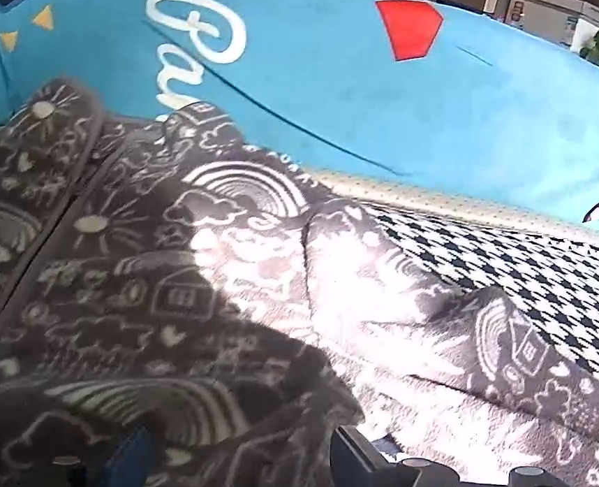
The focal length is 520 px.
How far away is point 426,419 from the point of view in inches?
8.08

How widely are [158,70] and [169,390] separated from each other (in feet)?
0.938

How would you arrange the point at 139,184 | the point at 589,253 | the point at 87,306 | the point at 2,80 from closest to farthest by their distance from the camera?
the point at 87,306 < the point at 139,184 < the point at 2,80 < the point at 589,253

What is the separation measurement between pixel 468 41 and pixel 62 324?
1.294 ft

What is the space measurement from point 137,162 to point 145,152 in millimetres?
12

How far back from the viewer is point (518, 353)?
0.276 metres

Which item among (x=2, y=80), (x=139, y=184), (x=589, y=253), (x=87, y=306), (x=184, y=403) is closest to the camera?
(x=184, y=403)

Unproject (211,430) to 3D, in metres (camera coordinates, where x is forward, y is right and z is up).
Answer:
(0.201, -0.035, -0.076)

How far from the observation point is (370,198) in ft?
1.329

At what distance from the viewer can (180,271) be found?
26.8 cm

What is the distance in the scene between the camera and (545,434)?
206mm

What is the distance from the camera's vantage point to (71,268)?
0.831ft

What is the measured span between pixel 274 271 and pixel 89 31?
0.868 feet

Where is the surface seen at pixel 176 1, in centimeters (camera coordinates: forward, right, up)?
(38.3, -9.3, 19.9)

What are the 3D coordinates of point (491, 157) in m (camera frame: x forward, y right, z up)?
(0.445, 0.173, 0.081)

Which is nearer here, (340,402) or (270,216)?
(340,402)

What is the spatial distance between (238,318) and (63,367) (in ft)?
0.287

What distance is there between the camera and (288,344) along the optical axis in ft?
0.793

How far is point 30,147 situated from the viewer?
0.301 metres

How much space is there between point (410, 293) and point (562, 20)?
5.808ft

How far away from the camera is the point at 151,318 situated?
0.801 ft

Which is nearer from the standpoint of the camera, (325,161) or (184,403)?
(184,403)
